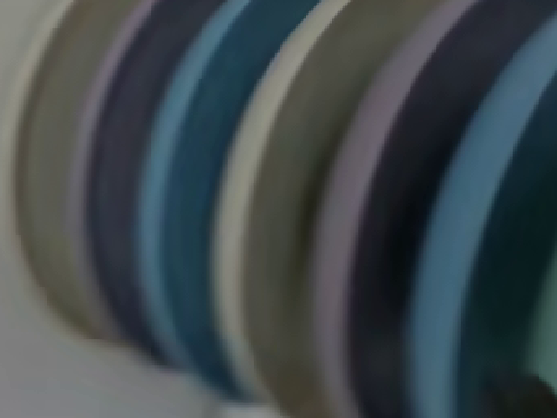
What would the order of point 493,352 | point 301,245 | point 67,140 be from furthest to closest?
point 67,140 → point 301,245 → point 493,352

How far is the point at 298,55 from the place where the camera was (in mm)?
316

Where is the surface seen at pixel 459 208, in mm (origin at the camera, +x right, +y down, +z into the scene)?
(51, 0, 279)

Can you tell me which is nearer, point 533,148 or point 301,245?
point 533,148

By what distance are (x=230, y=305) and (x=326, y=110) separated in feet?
0.228

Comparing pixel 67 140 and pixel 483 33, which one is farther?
pixel 67 140

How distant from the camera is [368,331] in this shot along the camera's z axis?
296mm

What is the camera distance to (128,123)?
34.1 cm

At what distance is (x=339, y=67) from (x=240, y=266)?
7.2 cm

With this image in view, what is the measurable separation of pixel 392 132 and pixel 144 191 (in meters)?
0.087

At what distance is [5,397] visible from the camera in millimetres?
448

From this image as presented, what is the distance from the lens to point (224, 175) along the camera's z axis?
32.7 cm

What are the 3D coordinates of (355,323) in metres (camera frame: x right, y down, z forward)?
(0.023, 0.034, 0.293)

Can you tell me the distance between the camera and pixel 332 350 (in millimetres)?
295

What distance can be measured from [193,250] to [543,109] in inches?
4.73

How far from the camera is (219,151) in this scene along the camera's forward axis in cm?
32.6

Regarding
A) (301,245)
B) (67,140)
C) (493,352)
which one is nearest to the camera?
(493,352)

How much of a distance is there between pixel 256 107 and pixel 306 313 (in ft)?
0.226

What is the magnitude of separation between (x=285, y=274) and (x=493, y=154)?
0.255 feet

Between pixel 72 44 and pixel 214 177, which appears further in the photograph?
pixel 72 44

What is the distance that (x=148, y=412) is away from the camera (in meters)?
0.524

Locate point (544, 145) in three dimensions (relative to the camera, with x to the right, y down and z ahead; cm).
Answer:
(7.5, -1.8, 28.3)

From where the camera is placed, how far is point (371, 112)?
0.992ft
